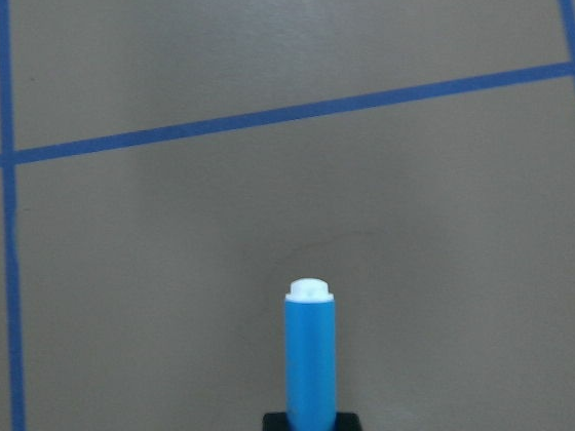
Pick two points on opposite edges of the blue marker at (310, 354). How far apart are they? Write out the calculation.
Actual size ≈ 1.6 cm
Endpoints: (285, 355), (334, 354)
Apparent size = √((334 - 285)² + (355 - 354)²) = 49 px
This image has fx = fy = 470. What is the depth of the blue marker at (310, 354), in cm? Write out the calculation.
Depth = focal length × actual size / apparent size = 470 × 1.6 / 49 = 15.3 cm
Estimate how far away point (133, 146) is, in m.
0.342
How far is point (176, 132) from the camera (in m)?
0.341
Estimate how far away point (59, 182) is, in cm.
34.1
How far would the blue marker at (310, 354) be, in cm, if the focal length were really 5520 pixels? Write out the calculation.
Depth = focal length × actual size / apparent size = 5520 × 1.6 / 49 = 180.2 cm
